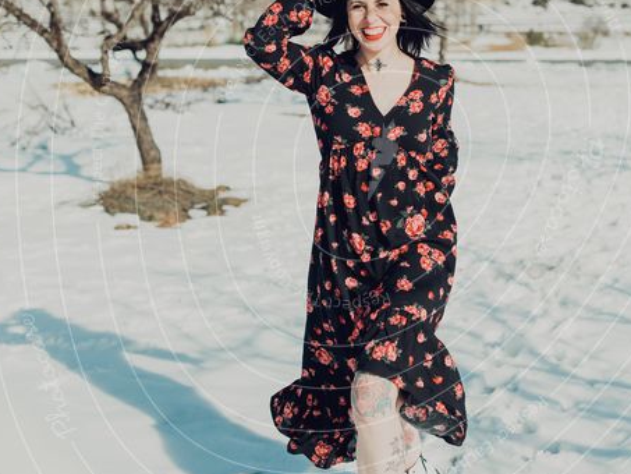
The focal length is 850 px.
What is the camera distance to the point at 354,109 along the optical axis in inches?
134

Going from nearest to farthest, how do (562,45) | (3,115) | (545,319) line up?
(545,319) → (3,115) → (562,45)

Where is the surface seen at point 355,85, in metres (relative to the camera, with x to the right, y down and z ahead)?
(0.17, -0.62, 3.43)

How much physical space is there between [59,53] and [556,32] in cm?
3319

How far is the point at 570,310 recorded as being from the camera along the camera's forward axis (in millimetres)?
6491

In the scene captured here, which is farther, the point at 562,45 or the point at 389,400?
the point at 562,45

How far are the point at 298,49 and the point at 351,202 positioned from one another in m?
0.67

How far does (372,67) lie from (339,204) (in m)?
0.58

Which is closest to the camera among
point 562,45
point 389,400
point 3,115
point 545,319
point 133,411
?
point 389,400

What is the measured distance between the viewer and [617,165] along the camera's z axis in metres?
11.8

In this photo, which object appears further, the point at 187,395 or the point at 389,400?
the point at 187,395

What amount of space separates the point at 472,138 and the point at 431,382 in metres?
11.5

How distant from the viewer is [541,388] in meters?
5.14

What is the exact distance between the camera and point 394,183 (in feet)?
11.0

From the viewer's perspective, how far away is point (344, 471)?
4301 millimetres

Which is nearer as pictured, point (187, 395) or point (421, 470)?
point (421, 470)

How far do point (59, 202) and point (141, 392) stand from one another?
604 centimetres

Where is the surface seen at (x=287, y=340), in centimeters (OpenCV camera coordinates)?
(-20, 76, 633)

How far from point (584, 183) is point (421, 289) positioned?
26.7 feet

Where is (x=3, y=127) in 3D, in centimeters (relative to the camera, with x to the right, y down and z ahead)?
(-604, -214, 1690)

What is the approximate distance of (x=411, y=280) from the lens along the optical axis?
130 inches

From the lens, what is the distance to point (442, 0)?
29.8 meters

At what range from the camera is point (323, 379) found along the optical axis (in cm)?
369
